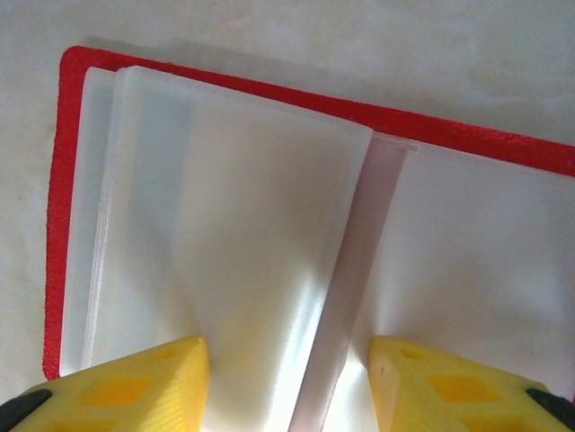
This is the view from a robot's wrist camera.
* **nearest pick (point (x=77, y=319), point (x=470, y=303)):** Point (x=470, y=303)
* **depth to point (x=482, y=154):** 0.081 m
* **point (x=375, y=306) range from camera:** 0.088 m
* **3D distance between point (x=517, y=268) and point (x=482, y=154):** 0.028 m
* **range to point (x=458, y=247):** 0.083 m
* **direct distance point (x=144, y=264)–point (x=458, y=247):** 0.081 m
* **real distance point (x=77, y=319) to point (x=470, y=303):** 0.112 m
